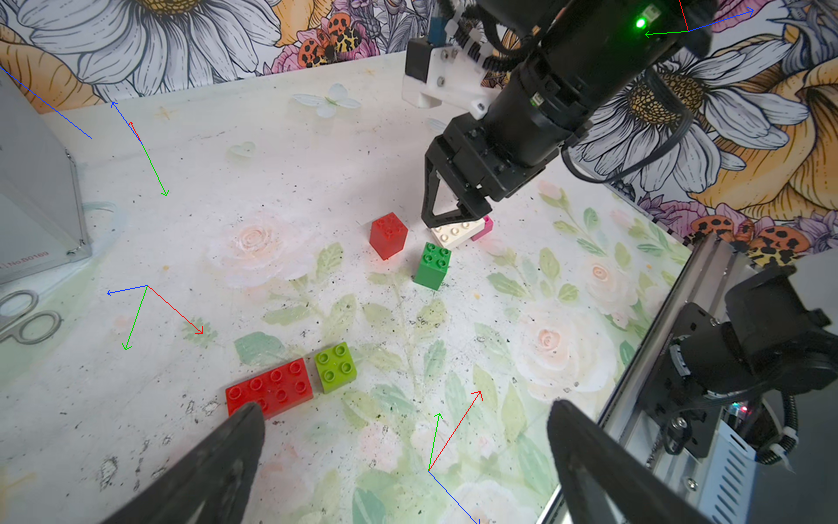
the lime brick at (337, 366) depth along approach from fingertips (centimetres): 13.1
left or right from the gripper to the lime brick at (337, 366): left
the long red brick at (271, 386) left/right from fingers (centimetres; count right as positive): -11.6
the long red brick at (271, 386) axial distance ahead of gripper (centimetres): 11.1
